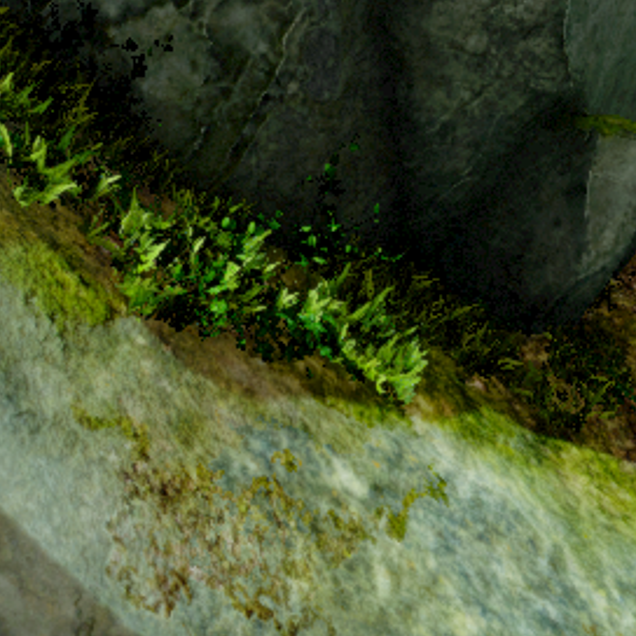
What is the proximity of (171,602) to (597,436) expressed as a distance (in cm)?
466

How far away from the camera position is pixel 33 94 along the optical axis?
17.0 ft

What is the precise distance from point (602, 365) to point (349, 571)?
4.23 m

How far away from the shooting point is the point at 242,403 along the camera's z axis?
198 inches

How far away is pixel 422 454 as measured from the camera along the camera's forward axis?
5830 mm

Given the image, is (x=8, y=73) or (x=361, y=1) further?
(x=361, y=1)

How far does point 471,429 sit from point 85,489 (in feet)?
11.6

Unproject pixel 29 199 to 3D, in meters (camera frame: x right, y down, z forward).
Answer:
(-1.89, -0.78, 4.67)

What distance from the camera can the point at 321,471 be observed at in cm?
509

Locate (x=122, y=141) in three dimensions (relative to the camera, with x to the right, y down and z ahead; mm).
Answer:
(-1559, -1418, 5688)

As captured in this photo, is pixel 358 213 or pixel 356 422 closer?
pixel 356 422

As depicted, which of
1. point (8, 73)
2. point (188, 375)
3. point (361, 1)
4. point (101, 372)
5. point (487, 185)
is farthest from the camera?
point (487, 185)

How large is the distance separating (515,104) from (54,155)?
463 cm

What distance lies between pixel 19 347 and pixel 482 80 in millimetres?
5229

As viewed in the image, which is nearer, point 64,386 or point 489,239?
point 64,386

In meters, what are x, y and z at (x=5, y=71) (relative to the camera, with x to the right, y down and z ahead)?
(-2.43, -1.92, 5.42)

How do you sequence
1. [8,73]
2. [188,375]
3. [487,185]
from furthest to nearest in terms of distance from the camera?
[487,185], [8,73], [188,375]

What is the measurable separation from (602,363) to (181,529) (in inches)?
203

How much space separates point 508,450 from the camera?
6499mm

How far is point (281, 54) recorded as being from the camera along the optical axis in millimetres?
6232

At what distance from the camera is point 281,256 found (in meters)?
6.62

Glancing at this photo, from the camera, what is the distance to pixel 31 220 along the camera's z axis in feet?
15.3

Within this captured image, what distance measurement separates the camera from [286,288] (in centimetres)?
587
